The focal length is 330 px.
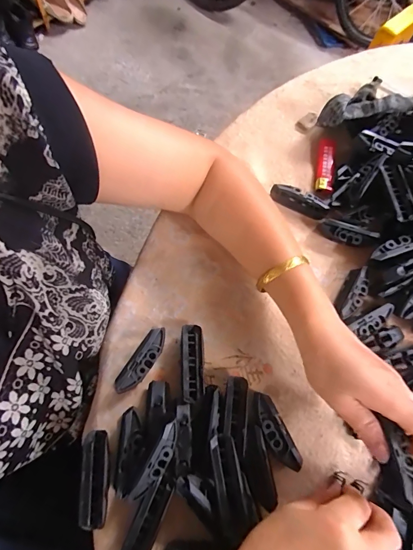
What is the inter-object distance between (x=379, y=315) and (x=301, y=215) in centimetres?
14.3

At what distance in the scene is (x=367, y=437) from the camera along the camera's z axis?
0.834ft

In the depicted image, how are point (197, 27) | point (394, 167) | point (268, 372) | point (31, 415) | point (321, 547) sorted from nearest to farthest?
point (321, 547), point (31, 415), point (268, 372), point (394, 167), point (197, 27)

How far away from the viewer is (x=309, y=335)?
10.99 inches

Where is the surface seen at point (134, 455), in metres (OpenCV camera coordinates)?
(-0.063, 0.159, 0.287)

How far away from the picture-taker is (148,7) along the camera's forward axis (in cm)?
150.1

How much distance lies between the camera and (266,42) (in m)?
1.58

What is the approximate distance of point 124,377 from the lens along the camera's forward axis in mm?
305

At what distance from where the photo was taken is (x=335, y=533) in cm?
22.4

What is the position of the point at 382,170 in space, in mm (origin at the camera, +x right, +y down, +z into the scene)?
(202, -120, 375)

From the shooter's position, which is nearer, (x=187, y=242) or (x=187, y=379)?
(x=187, y=379)

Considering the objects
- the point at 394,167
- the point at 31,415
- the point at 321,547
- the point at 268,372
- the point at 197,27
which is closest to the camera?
the point at 321,547

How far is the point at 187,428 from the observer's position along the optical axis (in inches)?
11.57

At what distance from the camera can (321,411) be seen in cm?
32.3

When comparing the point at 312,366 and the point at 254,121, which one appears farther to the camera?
the point at 254,121

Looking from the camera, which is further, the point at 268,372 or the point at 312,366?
the point at 268,372

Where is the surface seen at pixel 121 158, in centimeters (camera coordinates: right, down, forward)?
(-7.0, -9.6, 26.8)

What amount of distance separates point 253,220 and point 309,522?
0.24m

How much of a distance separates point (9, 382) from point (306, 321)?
0.848 ft

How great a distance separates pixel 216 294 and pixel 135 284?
0.09 metres

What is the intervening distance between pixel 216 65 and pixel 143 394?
161.9 centimetres

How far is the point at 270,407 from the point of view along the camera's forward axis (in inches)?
11.89

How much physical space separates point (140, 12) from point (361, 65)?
141.9 cm
